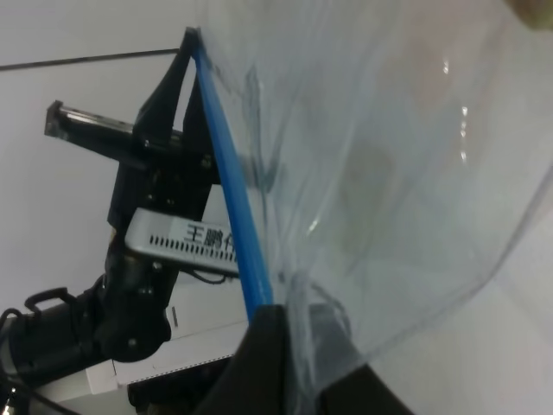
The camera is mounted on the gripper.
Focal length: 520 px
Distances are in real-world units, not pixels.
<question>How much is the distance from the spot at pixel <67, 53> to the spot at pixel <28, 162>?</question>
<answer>about 167 millimeters</answer>
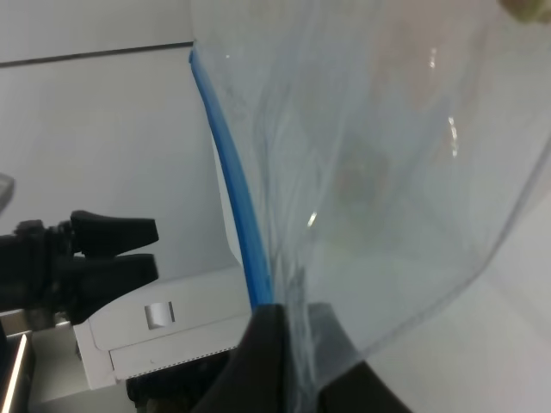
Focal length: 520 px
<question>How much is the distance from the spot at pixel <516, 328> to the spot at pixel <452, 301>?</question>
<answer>about 39 millimeters</answer>
